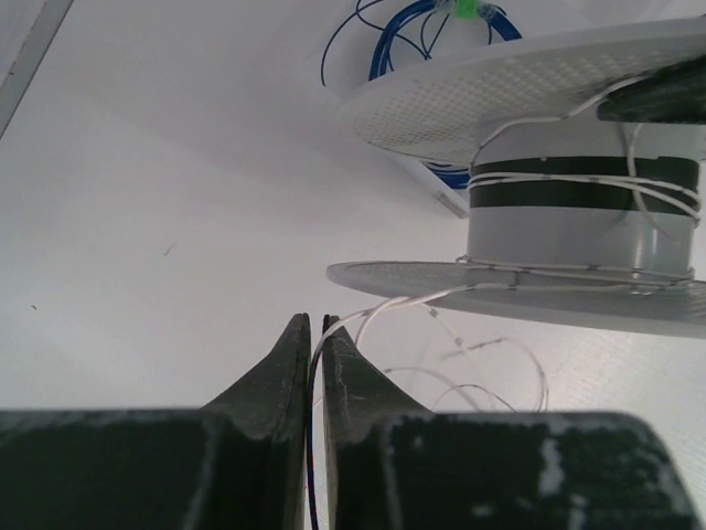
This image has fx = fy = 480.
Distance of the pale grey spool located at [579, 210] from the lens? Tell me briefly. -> Looks like 16.5 centimetres.
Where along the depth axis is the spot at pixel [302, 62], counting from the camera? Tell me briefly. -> 37.9 centimetres from the camera.
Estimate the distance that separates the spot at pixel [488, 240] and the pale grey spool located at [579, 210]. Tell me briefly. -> approx 3.6 centimetres
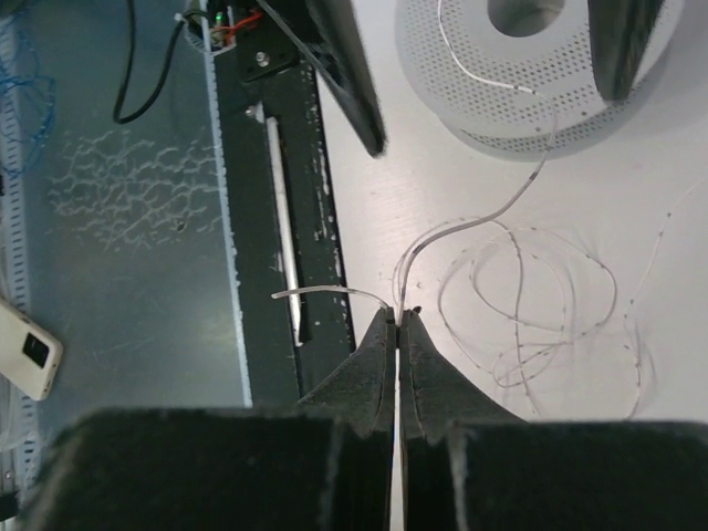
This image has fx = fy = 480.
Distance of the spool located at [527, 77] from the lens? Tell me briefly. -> Looks like 31.6 centimetres.
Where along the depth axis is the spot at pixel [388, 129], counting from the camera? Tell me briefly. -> 43.8 centimetres from the camera.
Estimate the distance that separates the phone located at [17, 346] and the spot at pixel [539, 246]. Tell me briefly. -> approx 65.4 centimetres
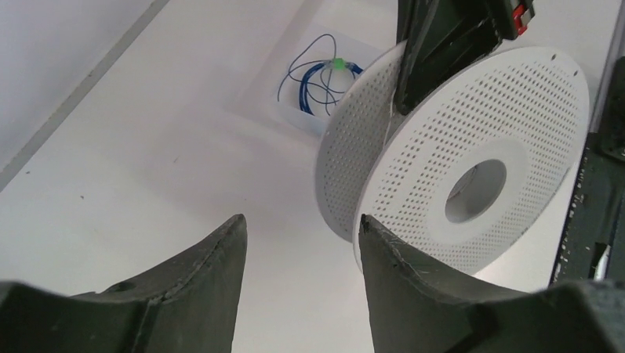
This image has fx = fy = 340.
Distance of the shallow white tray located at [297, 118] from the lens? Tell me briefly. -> Looks like 50.1 centimetres.
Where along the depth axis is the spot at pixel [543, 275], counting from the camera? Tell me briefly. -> 44.9 centimetres from the camera.
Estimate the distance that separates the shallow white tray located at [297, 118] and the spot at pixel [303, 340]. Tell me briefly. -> approx 30.1 centimetres
